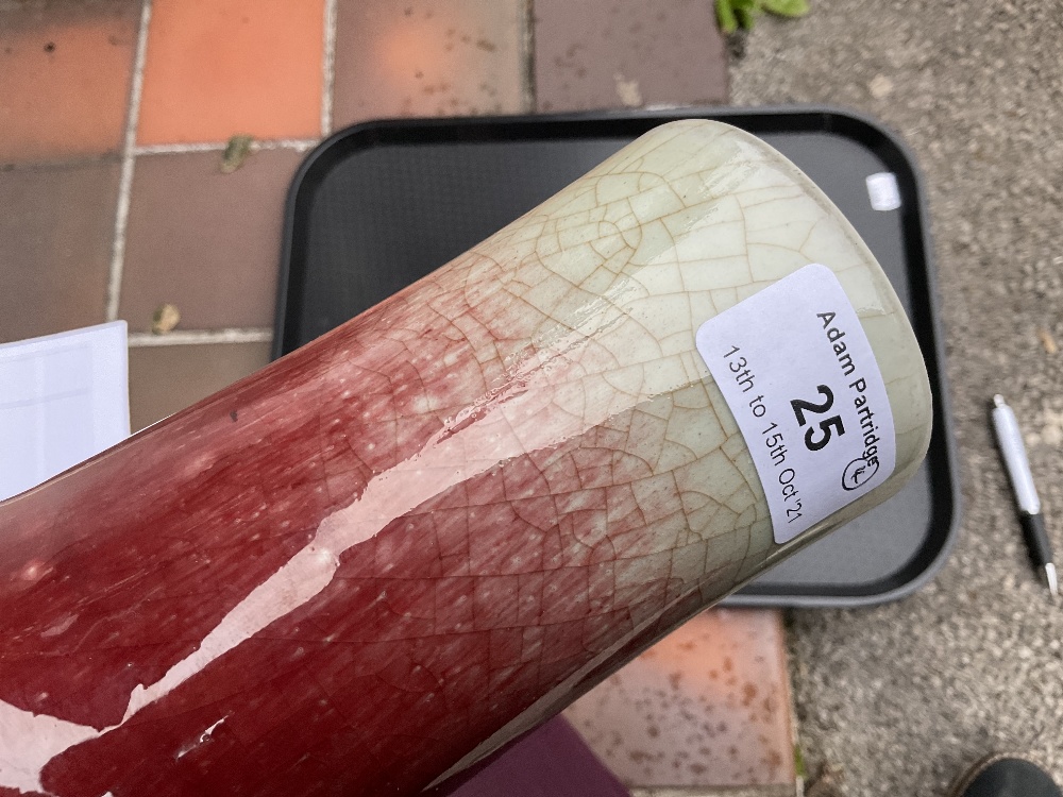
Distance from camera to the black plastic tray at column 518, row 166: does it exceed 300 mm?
Yes
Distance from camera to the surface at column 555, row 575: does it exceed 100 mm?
Yes
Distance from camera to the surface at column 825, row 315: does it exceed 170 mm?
Yes
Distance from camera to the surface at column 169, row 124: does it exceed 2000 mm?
No
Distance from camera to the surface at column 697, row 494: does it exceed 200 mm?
Yes
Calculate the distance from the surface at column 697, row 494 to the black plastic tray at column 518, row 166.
Around 14.3 in
